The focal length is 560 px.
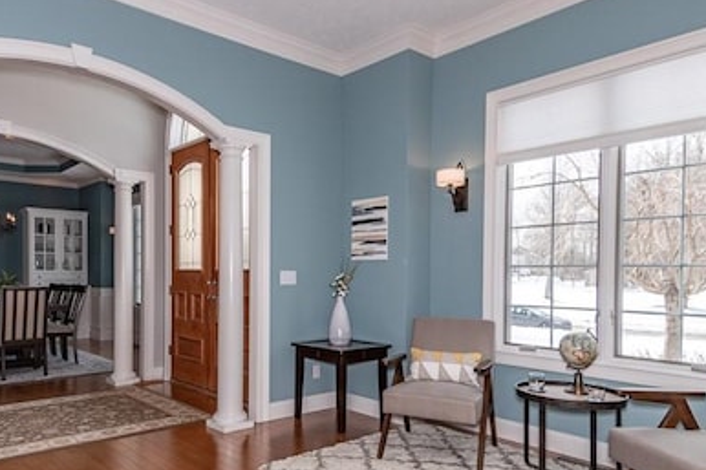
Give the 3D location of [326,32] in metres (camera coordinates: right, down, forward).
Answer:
(-0.23, -1.60, 4.61)

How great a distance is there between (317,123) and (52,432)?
130 inches

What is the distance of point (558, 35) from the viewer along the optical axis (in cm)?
411

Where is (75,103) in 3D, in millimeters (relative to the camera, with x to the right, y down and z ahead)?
(-2983, -1398, 5919)

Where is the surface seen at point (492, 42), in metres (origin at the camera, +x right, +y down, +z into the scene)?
(1.04, -1.43, 4.48)

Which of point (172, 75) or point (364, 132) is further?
point (364, 132)

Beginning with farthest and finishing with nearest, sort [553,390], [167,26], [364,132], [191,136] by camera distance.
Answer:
1. [191,136]
2. [364,132]
3. [167,26]
4. [553,390]

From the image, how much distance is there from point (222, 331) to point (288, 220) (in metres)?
1.09

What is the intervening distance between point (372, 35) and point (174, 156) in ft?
8.44

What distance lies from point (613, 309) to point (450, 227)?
1.38m

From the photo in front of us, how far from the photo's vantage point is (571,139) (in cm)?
401

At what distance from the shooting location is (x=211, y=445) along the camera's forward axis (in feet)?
12.4

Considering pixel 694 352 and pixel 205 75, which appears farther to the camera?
pixel 205 75

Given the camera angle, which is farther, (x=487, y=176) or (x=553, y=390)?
(x=487, y=176)

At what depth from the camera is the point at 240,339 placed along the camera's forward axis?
4.34 metres

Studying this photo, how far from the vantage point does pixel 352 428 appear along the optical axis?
168 inches

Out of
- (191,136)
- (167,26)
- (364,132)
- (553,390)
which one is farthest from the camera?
(191,136)

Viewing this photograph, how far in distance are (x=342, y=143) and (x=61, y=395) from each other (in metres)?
3.61

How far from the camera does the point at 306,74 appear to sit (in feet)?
16.2

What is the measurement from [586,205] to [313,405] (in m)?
2.69

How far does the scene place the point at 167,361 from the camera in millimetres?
6031

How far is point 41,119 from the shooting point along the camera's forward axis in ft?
18.7

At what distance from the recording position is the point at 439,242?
15.4 ft
